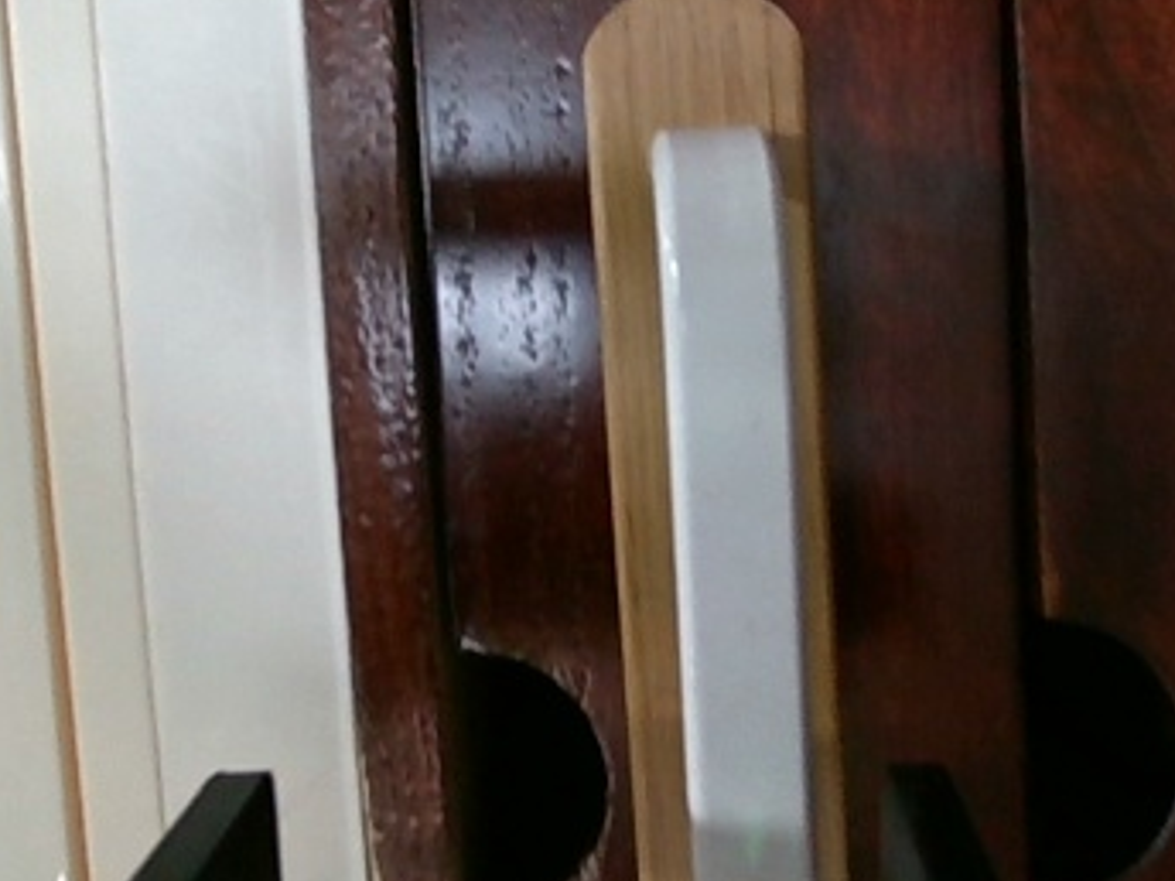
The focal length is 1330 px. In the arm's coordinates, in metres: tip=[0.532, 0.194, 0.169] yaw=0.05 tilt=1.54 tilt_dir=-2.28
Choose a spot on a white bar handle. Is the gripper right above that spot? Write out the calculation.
White bar handle: at (742, 612)
Going straight down, the gripper lands at: (832, 731)
Gap right in the picture ≈ -0.007 m
Gap up in the picture ≈ 0.023 m
Picture right, in the arm's axes = (cos(yaw), sin(yaw)) = (cos(0.05), sin(0.05)) = (0.999, 0.050)
Picture up, in the arm's axes = (-sin(yaw), cos(yaw)) = (-0.050, 0.999)
Move = gap right · picture right + gap up · picture up = -0.007 · (0.999, 0.050) + 0.023 · (-0.050, 0.999) = (-0.008, 0.023) m
Goal = tip + move = (0.532, 0.194) + (-0.008, 0.023) = (0.524, 0.217) m
Length of the move = √((-0.008)² + 0.023²) = 0.024 m
Lined up (within 0.02 m)? 0.024 ≥ 0.02, so no
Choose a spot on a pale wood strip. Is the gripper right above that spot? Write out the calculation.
Pale wood strip: at (708, 63)
Going straight down, the gripper lands at: (832, 731)
Gap right in the picture ≈ -0.074 m
Gap up in the picture ≈ 0.043 m
Picture right, in the arm's axes = (cos(yaw), sin(yaw)) = (cos(0.05), sin(0.05)) = (0.999, 0.050)
Picture up, in the arm's axes = (-sin(yaw), cos(yaw)) = (-0.050, 0.999)
Move = gap right · picture right + gap up · picture up = -0.074 · (0.999, 0.050) + 0.043 · (-0.050, 0.999) = (-0.076, 0.039) m
Goal = tip + move = (0.532, 0.194) + (-0.076, 0.039) = (0.456, 0.233) m
Length of the move = √((-0.076)² + 0.039²) = 0.085 m
Lined up (within 0.02 m)? 0.085 ≥ 0.02, so no
